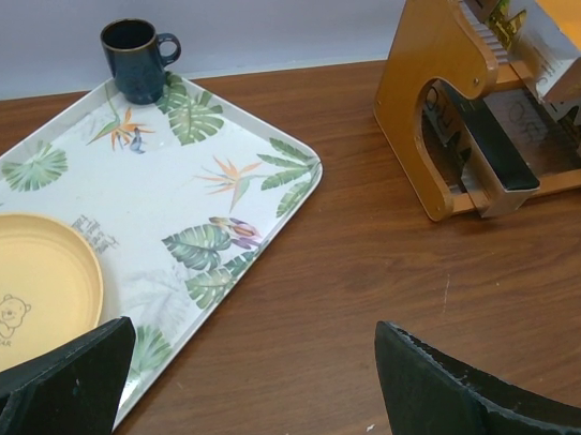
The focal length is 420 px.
If the yellow plate at <15, 279> is the target, which direction of camera turn would correct the aim, left or right? left
If x were measured leftward from the right edge, which of the yellow plate at <15, 279> and the image centre would have the higher x, the object or the centre? the object
